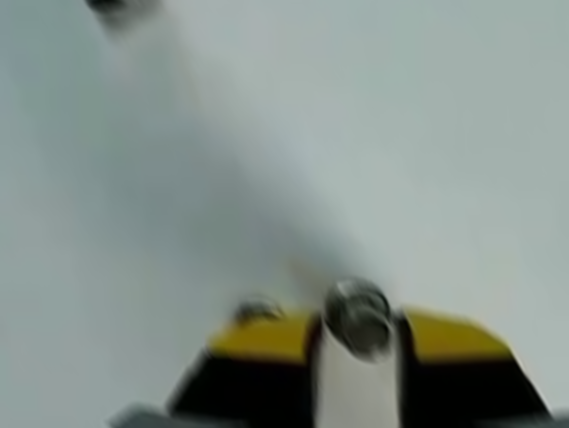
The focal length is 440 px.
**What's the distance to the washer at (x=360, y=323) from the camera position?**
12.7 centimetres

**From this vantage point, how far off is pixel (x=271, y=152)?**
15.4 centimetres

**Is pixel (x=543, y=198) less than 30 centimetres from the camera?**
Yes

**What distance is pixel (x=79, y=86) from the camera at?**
16.8 centimetres

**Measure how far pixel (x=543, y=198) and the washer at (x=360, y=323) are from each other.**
8.0 centimetres

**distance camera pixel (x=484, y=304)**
13.7 centimetres

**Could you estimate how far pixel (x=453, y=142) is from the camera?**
14.6 centimetres

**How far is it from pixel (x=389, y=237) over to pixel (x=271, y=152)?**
5.0 centimetres

